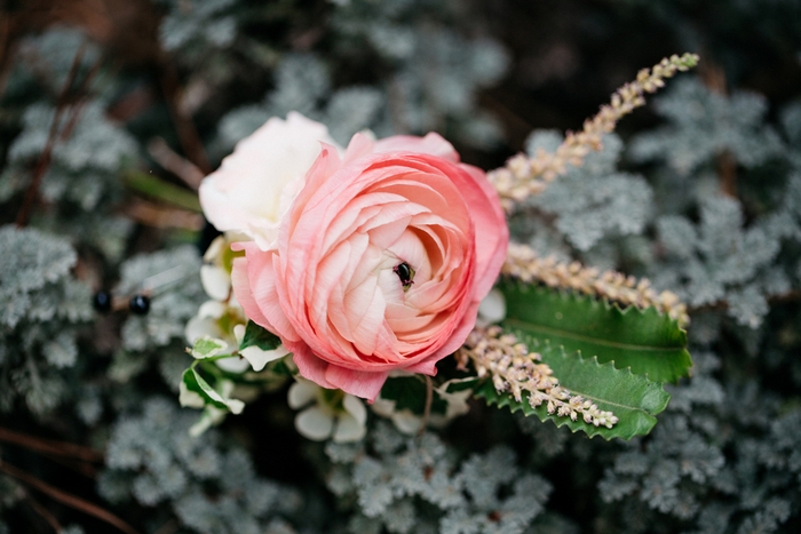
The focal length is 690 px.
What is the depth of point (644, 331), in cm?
17.0
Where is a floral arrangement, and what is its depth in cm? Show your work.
Location: (414, 288)
Endpoints: (204, 261), (684, 325)
Span in the image = sqrt((684 - 204)^2 + (325 - 261)^2) = 484 px
Actual span ≈ 11.3 cm
Depth = focal length * actual span / span in the image = 690 * 11.3 / 484 = 16.1 cm
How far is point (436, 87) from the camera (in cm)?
26.2
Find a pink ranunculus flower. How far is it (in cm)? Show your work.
Location: (375, 262)
Endpoints: (284, 342), (481, 170)
Span in the image = sqrt((481 - 284)^2 + (342 - 170)^2) = 262 px
Actual span ≈ 5.8 cm
Depth = focal length * actual span / span in the image = 690 * 5.8 / 262 = 15.3 cm
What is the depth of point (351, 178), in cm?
15.0
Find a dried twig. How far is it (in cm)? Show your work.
Location: (584, 141)
Endpoints: (501, 196), (694, 54)
Span in the image = sqrt((694 - 501)^2 + (196 - 54)^2) = 240 px
Actual span ≈ 6.2 cm
Depth = focal length * actual span / span in the image = 690 * 6.2 / 240 = 17.8 cm
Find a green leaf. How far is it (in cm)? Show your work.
Location: (599, 329)
Endpoints: (500, 288), (690, 359)
Span in the image = sqrt((690 - 500)^2 + (359 - 288)^2) = 203 px
Actual span ≈ 5.2 cm
Depth = focal length * actual span / span in the image = 690 * 5.2 / 203 = 17.7 cm
